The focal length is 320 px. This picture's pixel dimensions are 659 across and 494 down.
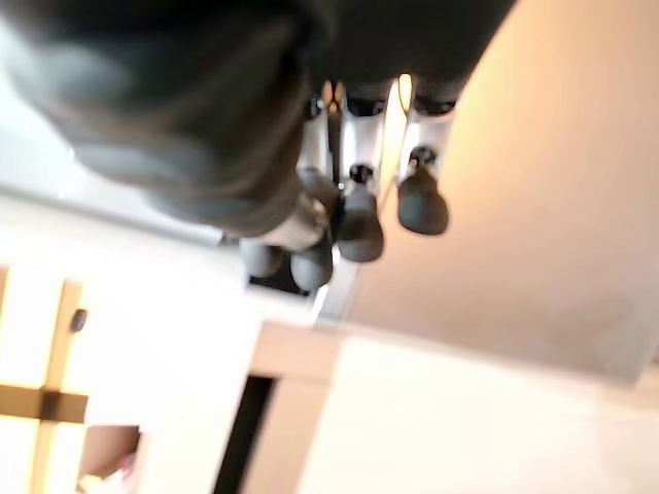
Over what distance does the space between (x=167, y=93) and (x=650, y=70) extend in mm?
225

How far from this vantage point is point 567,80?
0.151 metres

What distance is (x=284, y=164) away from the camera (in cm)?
6.8

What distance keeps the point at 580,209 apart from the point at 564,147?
3.4 cm

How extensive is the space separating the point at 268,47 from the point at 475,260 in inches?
6.20

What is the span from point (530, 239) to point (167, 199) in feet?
0.585

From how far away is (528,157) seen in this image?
0.160 metres

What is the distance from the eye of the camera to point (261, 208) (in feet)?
0.240

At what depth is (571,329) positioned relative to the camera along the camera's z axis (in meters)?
0.186

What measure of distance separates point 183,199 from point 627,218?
222mm

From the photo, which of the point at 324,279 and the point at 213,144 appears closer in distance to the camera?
the point at 213,144

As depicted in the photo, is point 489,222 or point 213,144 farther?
point 489,222

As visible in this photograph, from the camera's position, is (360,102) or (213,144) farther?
(360,102)

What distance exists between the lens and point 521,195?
0.164 metres

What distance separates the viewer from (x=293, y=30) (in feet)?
0.149

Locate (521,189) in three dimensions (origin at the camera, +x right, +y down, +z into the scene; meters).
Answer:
(0.104, -0.036, 0.164)

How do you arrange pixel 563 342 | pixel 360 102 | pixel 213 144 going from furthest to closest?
pixel 563 342
pixel 360 102
pixel 213 144

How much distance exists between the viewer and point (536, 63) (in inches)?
5.87

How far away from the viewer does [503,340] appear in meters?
0.182

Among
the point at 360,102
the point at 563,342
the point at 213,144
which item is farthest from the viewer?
the point at 563,342

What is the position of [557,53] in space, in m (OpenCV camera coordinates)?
(0.112, -0.096, 0.149)

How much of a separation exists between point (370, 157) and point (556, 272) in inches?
4.74

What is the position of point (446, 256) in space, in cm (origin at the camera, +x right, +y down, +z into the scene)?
(6.7, -0.3, 16.6)
